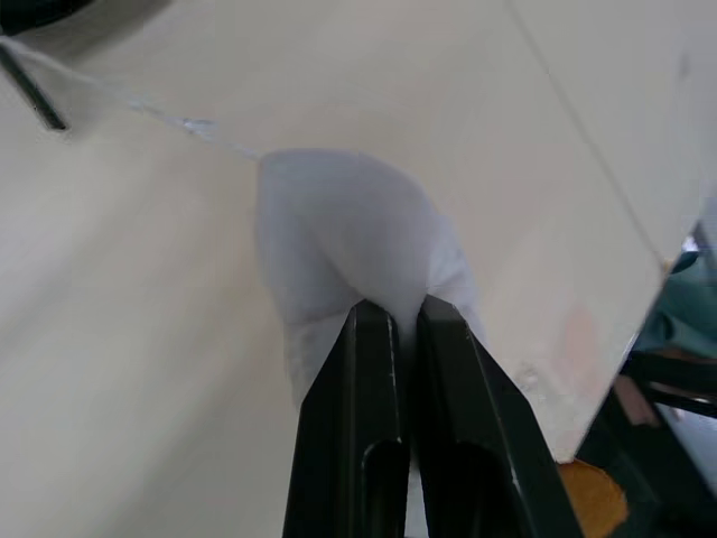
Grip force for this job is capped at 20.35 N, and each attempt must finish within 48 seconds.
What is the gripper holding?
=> A soft white tissue-like item
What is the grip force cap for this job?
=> 20.35 N
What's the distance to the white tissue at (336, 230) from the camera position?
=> 9.6 cm.
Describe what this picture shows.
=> A black gripper pinches a soft white item with a thin string attached, above a pale surface with a cluttered, blurry area off to the right.
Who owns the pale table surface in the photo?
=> The photo can't tell.
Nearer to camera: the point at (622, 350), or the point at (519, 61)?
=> The point at (519, 61).
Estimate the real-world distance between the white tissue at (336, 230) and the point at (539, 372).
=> 19.5 cm.
